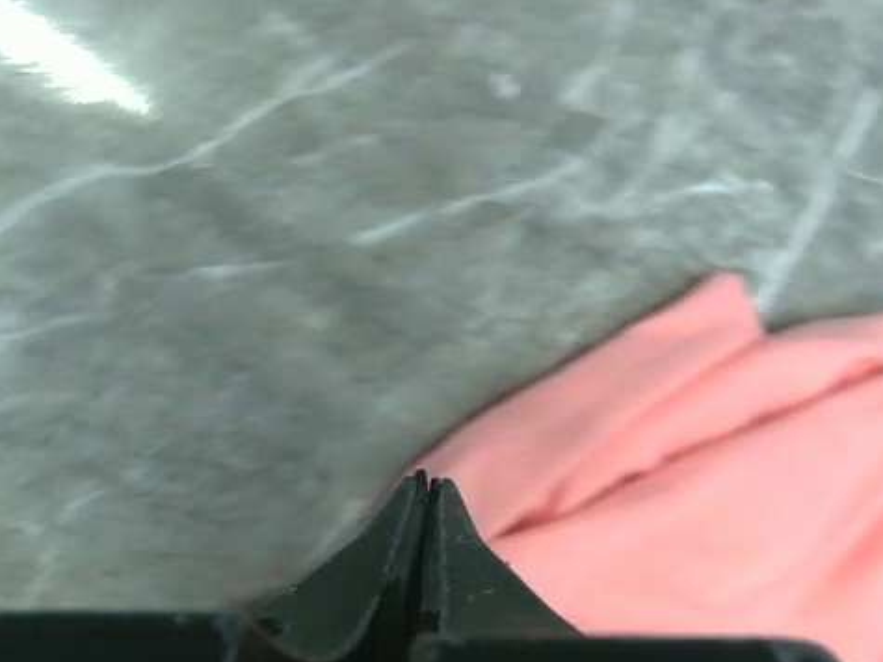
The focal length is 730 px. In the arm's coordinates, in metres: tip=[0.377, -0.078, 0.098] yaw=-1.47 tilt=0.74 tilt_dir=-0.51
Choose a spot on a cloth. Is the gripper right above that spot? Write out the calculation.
Cloth: at (718, 475)
Where the gripper would land: (307, 389)
Error right in the picture ≈ 0.136 m
Error up in the picture ≈ -0.038 m
Picture right, in the arm's axes = (cos(yaw), sin(yaw)) = (cos(-1.47), sin(-1.47)) = (0.101, -0.995)
Picture up, in the arm's axes = (-sin(yaw), cos(yaw)) = (0.995, 0.101)
Move = error right · picture right + error up · picture up = 0.136 · (0.101, -0.995) + (-0.038) · (0.995, 0.101) = (-0.024, -0.139) m
Target = tip + move = (0.377, -0.078) + (-0.024, -0.139) = (0.353, -0.217) m
Distance to move = √((-0.024)² + (-0.139)²) = 0.141 m
Lined up (within 0.02 m)? 0.141 ≥ 0.02, so no
